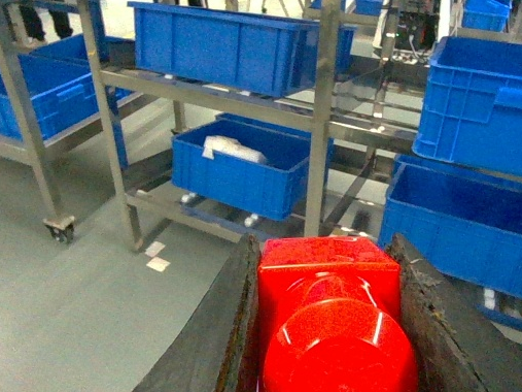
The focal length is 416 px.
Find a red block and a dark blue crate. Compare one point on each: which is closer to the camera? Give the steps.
Red block: pixel (329, 314), depth ≈ 7.1 cm
Dark blue crate: pixel (239, 47), depth ≈ 98.7 cm
Comparison: 7.1 < 98.7
Closer to the camera: red block
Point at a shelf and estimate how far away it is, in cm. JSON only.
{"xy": [323, 63], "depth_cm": 84.4}
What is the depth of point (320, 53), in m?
0.834
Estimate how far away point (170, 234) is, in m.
1.565
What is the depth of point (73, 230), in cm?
152.2
